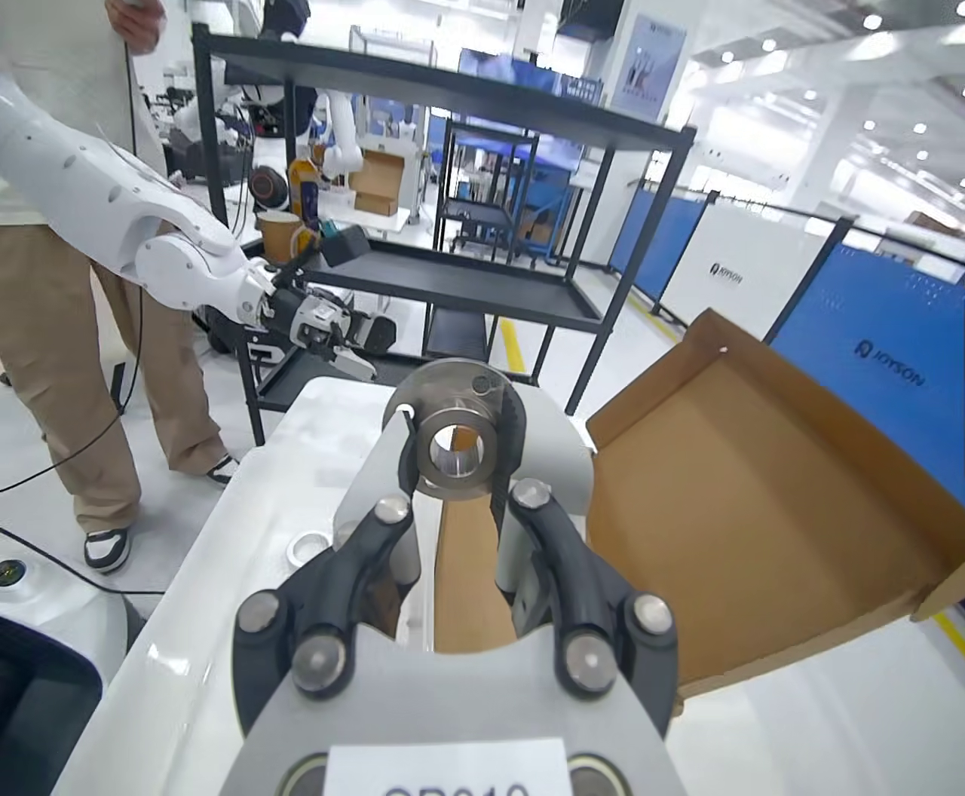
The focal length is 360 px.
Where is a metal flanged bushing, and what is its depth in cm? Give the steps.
Location: (454, 399)
Opposite edges: (431, 495), (452, 359)
Size in pixels = sqrt((452 - 431)^2 + (495 - 359)^2) = 138 px
Real size ≈ 5.0 cm
Distance from the camera = focal length * real size / size in pixels = 360 * 5.0 / 138 = 13.0 cm
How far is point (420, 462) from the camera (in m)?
0.127
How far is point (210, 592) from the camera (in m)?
0.320
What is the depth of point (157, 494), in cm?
96.7
